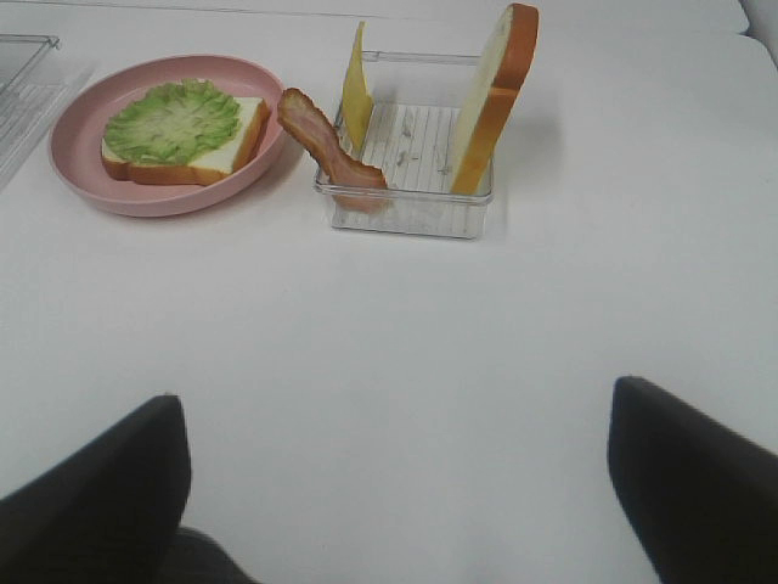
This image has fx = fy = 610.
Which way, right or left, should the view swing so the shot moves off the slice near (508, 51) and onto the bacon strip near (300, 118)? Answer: left
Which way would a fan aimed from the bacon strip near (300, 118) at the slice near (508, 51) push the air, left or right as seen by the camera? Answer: right
